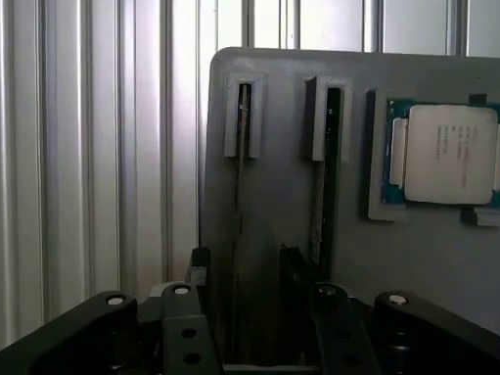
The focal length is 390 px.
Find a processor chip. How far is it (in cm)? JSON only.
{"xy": [452, 139], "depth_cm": 16.3}
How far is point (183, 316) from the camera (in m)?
0.09
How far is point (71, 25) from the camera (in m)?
0.19
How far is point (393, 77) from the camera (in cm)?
17.6
